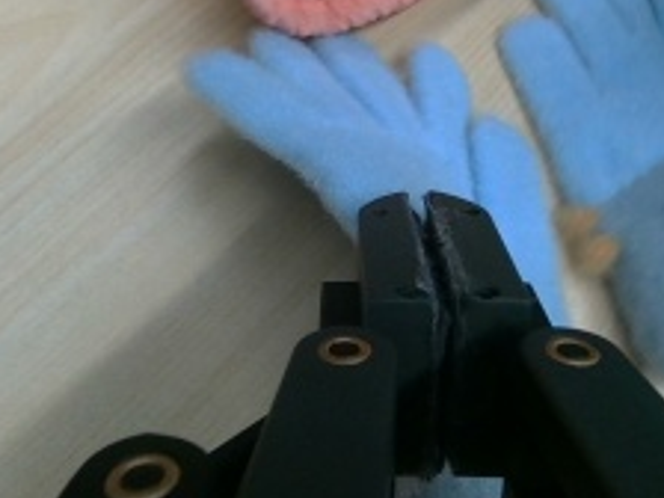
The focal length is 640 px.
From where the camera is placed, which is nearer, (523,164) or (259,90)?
(259,90)

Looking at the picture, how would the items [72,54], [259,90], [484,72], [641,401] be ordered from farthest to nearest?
[484,72], [72,54], [259,90], [641,401]

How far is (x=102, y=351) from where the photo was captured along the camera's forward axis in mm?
132

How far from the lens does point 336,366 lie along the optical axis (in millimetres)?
70

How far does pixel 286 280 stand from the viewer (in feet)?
0.47

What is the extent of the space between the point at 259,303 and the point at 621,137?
0.357 ft

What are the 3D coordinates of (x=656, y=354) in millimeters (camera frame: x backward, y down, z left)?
(-151, 25, -77)

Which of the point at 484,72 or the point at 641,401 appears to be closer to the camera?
the point at 641,401

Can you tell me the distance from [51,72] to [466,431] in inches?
4.86

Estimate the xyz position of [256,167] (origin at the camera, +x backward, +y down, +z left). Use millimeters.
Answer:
(-152, -19, 18)

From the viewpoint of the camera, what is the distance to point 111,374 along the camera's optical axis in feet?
0.43

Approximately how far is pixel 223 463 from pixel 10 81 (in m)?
0.12

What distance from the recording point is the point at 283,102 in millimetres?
128

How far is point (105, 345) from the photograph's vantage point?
0.433ft

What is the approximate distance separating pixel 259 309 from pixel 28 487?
0.176ft

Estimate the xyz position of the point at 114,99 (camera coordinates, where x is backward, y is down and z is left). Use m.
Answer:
(-0.150, -0.035, 0.051)

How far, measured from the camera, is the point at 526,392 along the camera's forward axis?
0.07 metres

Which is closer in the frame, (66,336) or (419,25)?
(66,336)

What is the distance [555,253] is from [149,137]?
0.10 metres

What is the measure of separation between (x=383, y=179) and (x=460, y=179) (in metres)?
0.03

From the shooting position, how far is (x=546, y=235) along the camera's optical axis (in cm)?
15.8

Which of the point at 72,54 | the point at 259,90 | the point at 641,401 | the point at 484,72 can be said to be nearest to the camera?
the point at 641,401

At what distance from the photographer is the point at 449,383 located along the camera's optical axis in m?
0.08
